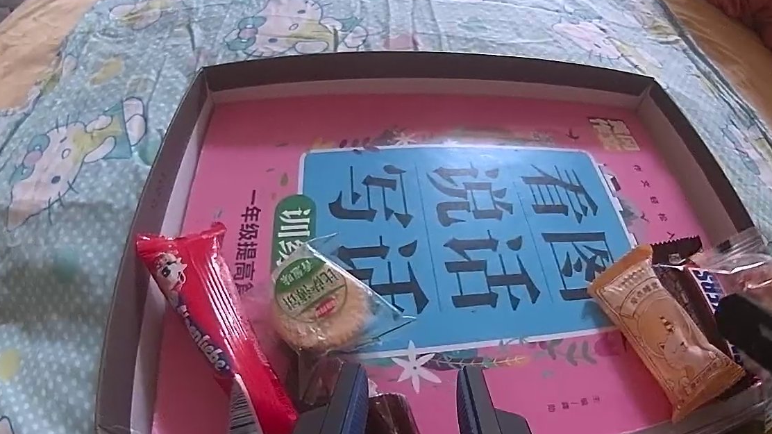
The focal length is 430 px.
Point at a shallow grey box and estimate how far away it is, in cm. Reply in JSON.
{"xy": [179, 179], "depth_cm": 18.7}
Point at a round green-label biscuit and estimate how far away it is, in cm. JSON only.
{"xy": [321, 308], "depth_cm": 14.5}
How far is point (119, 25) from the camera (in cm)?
28.0
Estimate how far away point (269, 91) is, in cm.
23.1
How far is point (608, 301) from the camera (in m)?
0.178
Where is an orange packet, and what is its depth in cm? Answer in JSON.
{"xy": [667, 339], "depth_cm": 15.6}
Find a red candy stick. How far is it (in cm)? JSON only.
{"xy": [216, 332], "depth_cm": 12.8}
